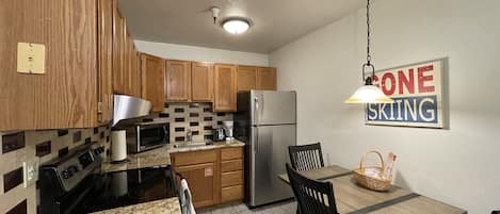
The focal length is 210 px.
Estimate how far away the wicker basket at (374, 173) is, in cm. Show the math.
Edge pixels: (353, 170), (392, 170)
Real size ≈ 29.3 cm
Apparent size = 392 - 353 = 39 px
Distance = focal length · real size / apparent size = 210 · 29.3 / 39 = 157.8 cm
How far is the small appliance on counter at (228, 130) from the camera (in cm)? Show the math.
Edge pixels: (228, 120), (228, 139)
Real size ≈ 30.9 cm
Apparent size = 139 - 120 = 19 px
Distance = focal length · real size / apparent size = 210 · 30.9 / 19 = 341.5 cm
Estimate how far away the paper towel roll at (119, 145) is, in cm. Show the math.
Edge pixels: (118, 130), (118, 161)
Real size ≈ 32.0 cm
Apparent size = 161 - 130 = 31 px
Distance = focal length · real size / apparent size = 210 · 32.0 / 31 = 216.8 cm
